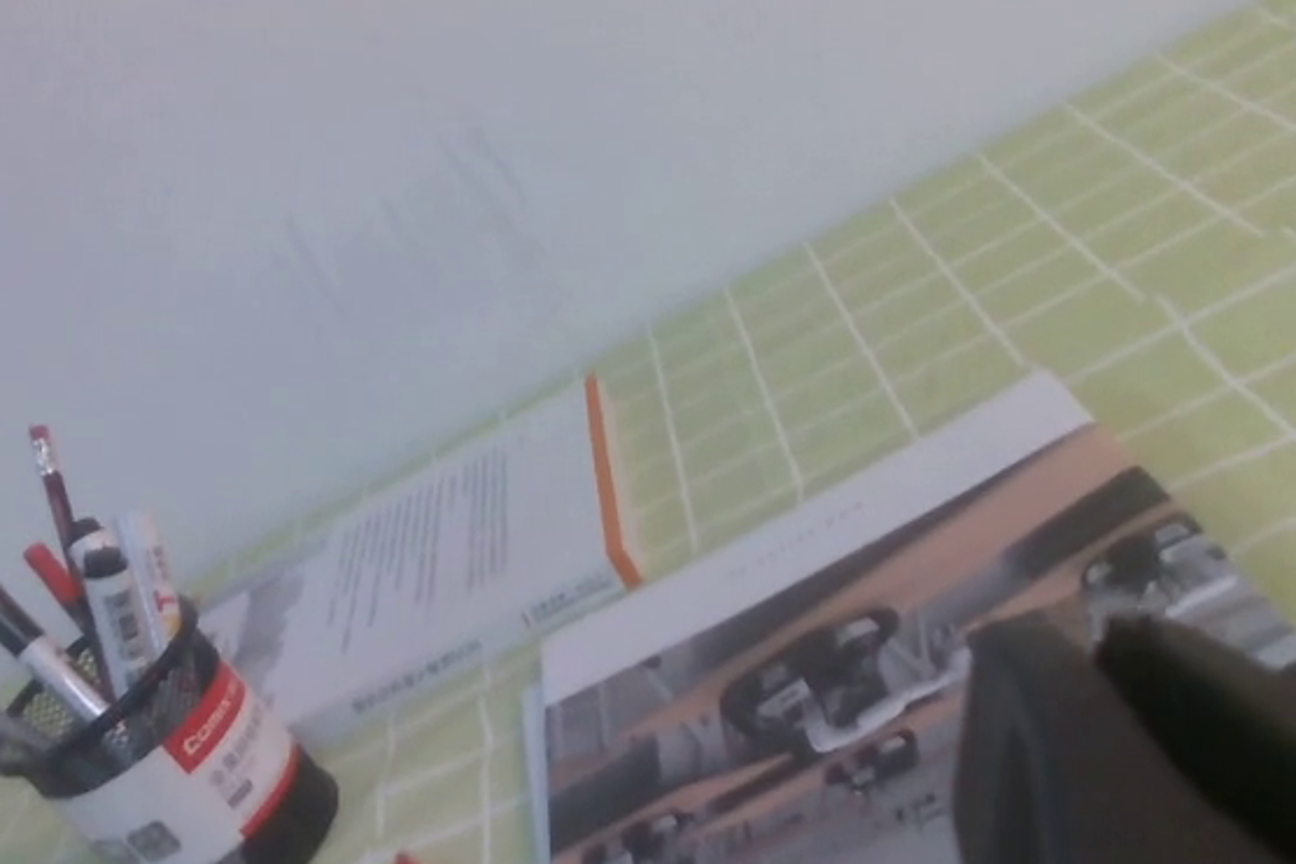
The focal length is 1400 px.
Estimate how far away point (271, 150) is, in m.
0.75
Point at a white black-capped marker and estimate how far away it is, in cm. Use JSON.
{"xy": [127, 636], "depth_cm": 48.9}
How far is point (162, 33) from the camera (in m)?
0.72
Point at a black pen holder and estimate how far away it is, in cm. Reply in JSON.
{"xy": [189, 788], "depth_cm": 50.6}
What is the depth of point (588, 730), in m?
0.48
